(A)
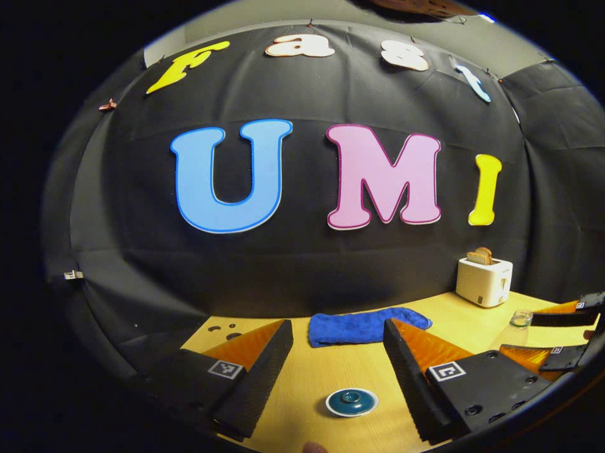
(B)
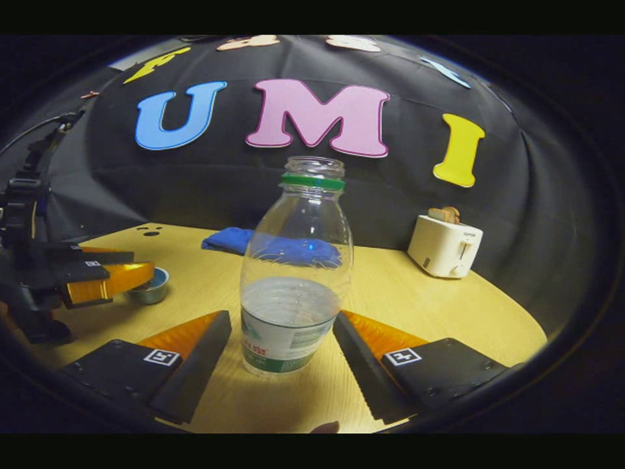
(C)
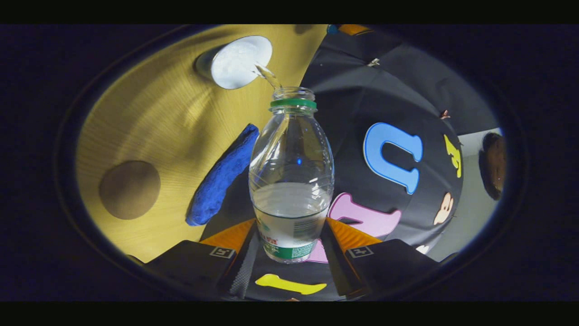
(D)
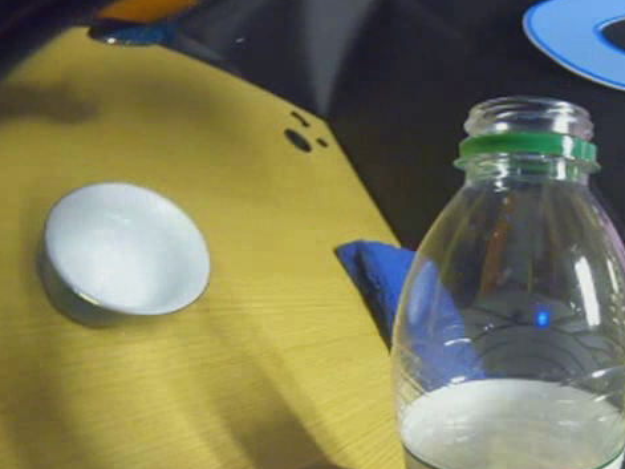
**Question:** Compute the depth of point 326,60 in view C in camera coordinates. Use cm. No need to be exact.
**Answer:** 39 cm

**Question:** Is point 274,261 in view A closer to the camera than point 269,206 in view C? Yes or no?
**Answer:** no

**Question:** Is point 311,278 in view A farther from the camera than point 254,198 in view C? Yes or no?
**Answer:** yes

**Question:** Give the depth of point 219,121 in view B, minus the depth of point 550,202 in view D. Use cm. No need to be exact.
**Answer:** 45 cm

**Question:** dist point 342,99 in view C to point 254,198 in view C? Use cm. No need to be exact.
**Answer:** 49 cm

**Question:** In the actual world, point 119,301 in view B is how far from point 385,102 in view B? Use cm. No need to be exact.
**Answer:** 89 cm

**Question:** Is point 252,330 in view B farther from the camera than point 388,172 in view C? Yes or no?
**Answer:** no

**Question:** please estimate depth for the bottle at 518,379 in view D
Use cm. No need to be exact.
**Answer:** 7 cm

